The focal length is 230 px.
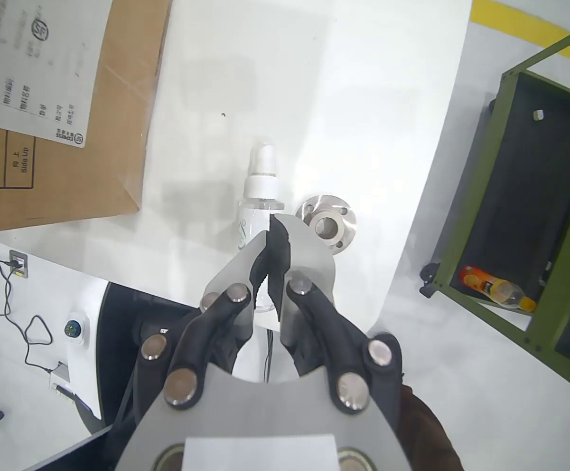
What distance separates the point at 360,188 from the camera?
20.3 cm

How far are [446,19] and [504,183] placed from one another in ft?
2.237

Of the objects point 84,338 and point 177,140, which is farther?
point 84,338

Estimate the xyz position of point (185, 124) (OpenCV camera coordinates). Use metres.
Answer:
(-0.095, -0.106, 0.208)

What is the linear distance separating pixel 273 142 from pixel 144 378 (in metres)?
0.192

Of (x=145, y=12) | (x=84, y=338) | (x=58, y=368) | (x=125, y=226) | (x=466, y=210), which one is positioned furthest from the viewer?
(x=58, y=368)

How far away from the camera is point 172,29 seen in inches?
7.61

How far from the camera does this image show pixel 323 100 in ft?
0.636

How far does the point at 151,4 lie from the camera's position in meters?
0.158

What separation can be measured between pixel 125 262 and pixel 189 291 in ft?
0.260

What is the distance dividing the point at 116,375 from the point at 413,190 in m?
0.843

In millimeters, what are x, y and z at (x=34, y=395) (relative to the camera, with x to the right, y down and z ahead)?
(-1377, 885, 1058)

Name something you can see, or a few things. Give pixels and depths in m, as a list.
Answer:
- desk (357,84): 0.190 m
- spray bottle (256,199): 0.185 m

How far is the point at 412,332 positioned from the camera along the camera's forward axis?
0.886 m

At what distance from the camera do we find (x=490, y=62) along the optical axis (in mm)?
690

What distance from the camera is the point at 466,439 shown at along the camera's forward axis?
95.1 cm

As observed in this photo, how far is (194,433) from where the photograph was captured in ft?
0.159

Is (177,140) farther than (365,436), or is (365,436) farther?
(177,140)
